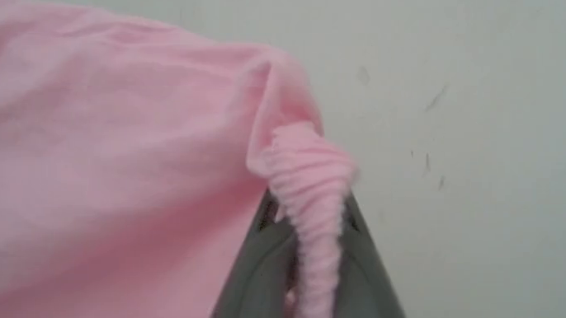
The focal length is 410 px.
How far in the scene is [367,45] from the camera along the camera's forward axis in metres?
0.381

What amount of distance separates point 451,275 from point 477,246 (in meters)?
0.047

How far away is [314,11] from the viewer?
1.284 feet

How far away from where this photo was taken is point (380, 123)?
41.4 cm

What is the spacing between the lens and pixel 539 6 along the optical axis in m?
0.281

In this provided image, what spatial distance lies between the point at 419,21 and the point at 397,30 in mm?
23

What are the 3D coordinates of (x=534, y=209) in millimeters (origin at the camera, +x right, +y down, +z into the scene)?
(242, 50, 382)

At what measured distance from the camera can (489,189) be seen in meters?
0.398

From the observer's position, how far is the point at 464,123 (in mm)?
385

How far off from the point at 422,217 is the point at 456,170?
0.068 meters

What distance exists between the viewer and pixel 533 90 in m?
0.317

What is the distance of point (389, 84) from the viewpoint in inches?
15.57

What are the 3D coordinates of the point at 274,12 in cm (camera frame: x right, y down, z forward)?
(-0.9, -14.9, 40.5)

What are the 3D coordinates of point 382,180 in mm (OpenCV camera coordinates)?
(109, 23, 444)

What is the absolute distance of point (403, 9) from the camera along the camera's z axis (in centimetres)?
34.8
